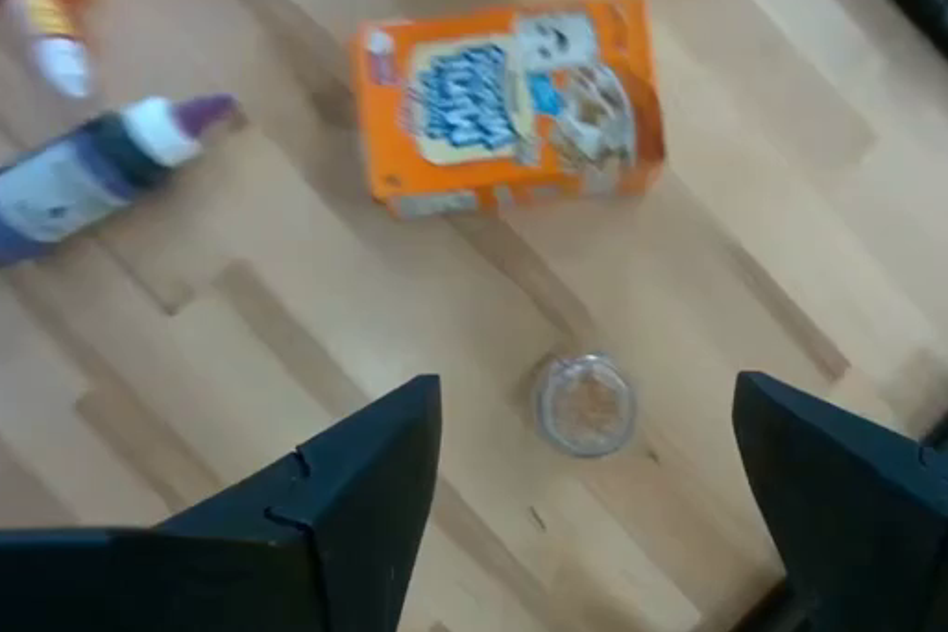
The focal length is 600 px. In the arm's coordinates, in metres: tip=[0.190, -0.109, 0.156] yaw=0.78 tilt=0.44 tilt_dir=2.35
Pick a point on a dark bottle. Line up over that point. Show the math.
Dark bottle: pixel (71, 169)
Where the gripper would land: (573, 375)
Error right in the picture ≈ -0.202 m
Error up in the picture ≈ 0.080 m
Picture right, in the arm's axes = (cos(yaw), sin(yaw)) = (cos(0.78), sin(0.78)) = (0.711, 0.703)
Picture up, in the arm's axes = (-sin(yaw), cos(yaw)) = (-0.703, 0.711)
Move = error right × picture right + error up × picture up = -0.202 × (0.711, 0.703) + 0.080 × (-0.703, 0.711) = (-0.200, -0.085) m
Target = tip + move = (0.190, -0.109) + (-0.200, -0.085) = (-0.010, -0.194) m
Length of the move = √((-0.200)² + (-0.085)²) = 0.217 m
Lined up before moving (within 0.02 m)? 0.217 ≥ 0.02, so no
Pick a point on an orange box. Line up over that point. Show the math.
Orange box: pixel (509, 100)
Where the gripper would land: (573, 375)
Error right in the picture ≈ -0.025 m
Error up in the picture ≈ 0.108 m
Picture right, in the arm's axes = (cos(yaw), sin(yaw)) = (cos(0.78), sin(0.78)) = (0.711, 0.703)
Picture up, in the arm's axes = (-sin(yaw), cos(yaw)) = (-0.703, 0.711)
Move = error right × picture right + error up × picture up = -0.025 × (0.711, 0.703) + 0.108 × (-0.703, 0.711) = (-0.094, 0.059) m
Target = tip + move = (0.190, -0.109) + (-0.094, 0.059) = (0.096, -0.050) m
Length of the move = √((-0.094)² + 0.059²) = 0.111 m
Lined up before moving (within 0.02 m)? 0.111 ≥ 0.02, so no
